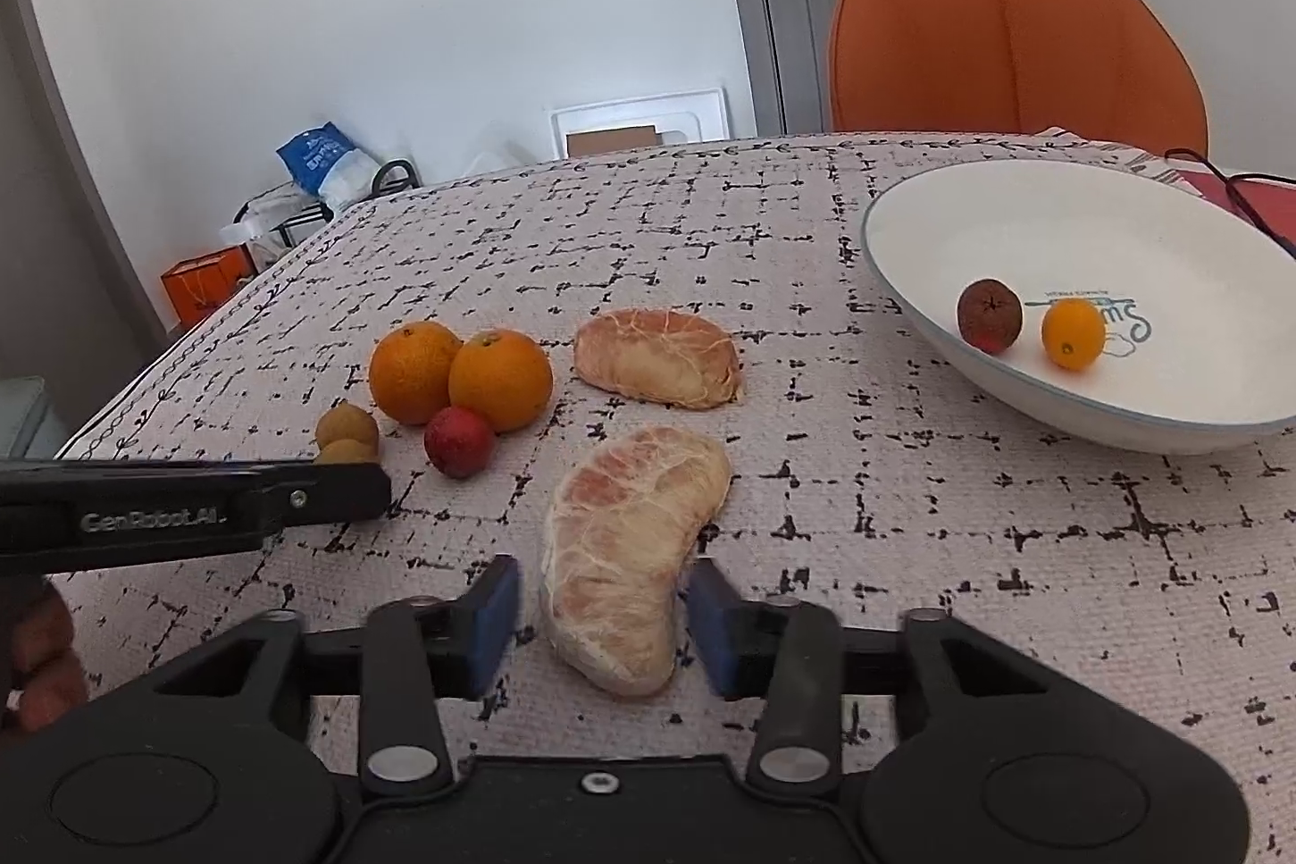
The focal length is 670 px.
### In a left-right flipped copy of this picture, which side would the small brown round fruit at (x=346, y=421) be on relative to the small brown rough-skinned fruit at (x=990, y=312), left or right?
A: right
B: left
A

### Someone behind the camera has a finger on the small brown rough-skinned fruit at (x=990, y=312). Should I tell them to slide it left or right to reach the small brown round fruit at (x=346, y=421)?
A: left
B: right
A

